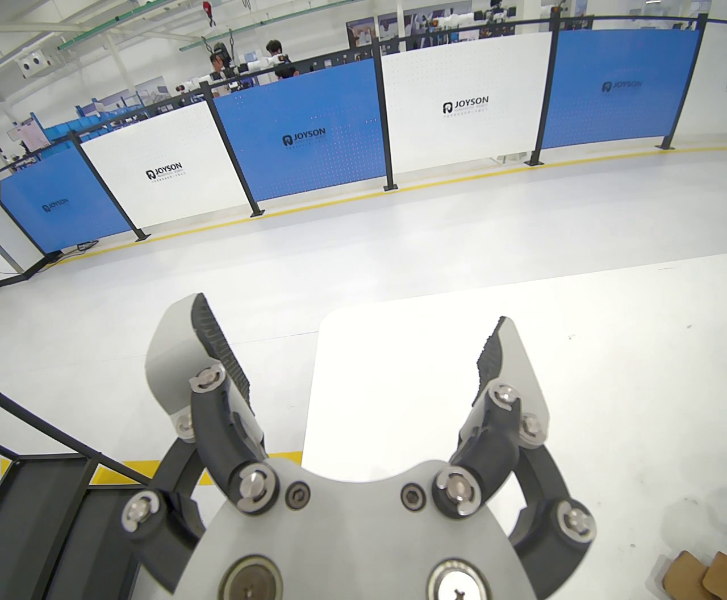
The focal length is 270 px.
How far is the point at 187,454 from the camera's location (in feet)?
0.272

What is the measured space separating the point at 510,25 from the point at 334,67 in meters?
1.458

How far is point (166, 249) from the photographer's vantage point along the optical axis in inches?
102.77

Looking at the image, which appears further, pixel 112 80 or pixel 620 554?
pixel 112 80

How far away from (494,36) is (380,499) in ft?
10.410

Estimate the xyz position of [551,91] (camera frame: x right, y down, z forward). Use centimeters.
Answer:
(172.4, -189.3, 221.0)

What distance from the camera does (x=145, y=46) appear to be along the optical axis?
12.079 feet

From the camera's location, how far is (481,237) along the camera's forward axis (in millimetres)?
1848

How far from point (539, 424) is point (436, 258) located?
1799mm

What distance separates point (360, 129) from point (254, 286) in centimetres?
172.3

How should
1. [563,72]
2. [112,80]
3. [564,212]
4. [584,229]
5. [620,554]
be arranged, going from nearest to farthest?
[620,554], [584,229], [564,212], [563,72], [112,80]

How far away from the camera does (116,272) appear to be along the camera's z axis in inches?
95.49

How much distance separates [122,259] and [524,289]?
3.408 m

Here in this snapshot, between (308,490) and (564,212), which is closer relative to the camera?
(308,490)

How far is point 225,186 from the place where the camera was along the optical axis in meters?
2.733

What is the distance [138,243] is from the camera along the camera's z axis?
9.350 feet

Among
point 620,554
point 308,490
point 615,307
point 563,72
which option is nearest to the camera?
point 308,490

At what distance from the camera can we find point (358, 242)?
6.787 ft

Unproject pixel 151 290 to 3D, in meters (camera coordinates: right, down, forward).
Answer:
(-1.594, -0.133, 2.084)

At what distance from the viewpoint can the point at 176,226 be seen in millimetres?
3001

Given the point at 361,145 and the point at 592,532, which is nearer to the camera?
the point at 592,532

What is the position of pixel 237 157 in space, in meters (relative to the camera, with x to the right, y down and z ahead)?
(-1.111, -1.429, 2.540)

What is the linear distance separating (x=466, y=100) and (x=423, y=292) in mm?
1935
